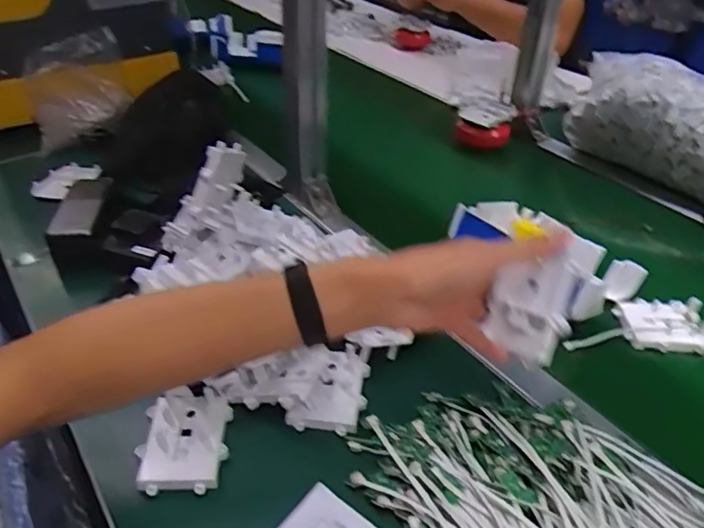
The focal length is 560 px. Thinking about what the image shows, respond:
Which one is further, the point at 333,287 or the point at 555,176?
the point at 555,176

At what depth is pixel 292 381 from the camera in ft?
1.61

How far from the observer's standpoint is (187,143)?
93.4 centimetres

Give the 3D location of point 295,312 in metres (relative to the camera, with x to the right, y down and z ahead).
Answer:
(-0.037, 0.032, 0.370)

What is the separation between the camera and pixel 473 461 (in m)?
0.46

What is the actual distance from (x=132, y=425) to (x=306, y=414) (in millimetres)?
148

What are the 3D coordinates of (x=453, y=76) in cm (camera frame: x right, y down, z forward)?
(20.4, -37.7, 113.2)

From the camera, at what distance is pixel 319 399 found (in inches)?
19.39

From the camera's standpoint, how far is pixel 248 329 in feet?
1.24

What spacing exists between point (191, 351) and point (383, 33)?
1.14m

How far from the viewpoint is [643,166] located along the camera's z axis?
0.82 m

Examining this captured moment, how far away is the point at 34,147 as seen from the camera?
33.02 inches

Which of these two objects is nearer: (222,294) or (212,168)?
(222,294)

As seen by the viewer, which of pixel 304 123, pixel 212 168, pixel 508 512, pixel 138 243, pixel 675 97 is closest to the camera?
pixel 508 512

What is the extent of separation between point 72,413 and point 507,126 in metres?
0.76

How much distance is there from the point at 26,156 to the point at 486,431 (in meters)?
0.76

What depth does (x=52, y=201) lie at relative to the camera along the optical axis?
732mm

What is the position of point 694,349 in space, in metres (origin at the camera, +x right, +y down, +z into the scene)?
(0.349, 0.088, 0.574)

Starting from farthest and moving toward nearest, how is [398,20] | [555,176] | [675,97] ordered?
[398,20]
[555,176]
[675,97]

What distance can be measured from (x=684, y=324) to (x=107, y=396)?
55.4 cm

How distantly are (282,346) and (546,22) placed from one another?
0.70m

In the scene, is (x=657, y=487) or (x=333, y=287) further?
(x=657, y=487)

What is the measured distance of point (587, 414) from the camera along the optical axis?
0.50m
